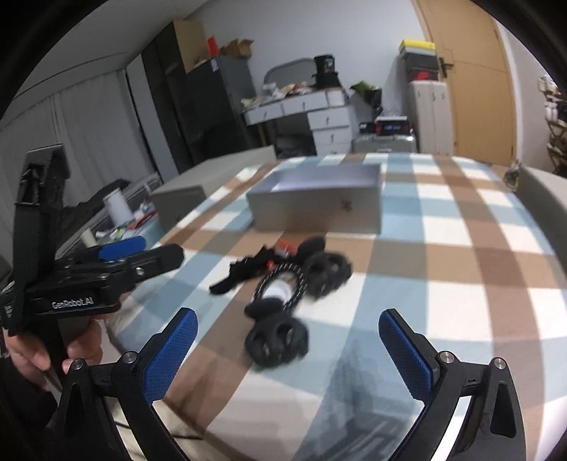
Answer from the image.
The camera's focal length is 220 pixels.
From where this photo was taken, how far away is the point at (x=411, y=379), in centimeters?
Maybe 6.6 cm.
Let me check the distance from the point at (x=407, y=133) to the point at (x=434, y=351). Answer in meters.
1.534 m
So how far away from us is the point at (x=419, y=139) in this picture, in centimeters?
Around 127.8 cm.
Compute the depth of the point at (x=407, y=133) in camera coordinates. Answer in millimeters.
Looks like 1158 mm.
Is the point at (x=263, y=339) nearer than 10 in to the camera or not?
Yes
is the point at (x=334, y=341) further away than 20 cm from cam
No
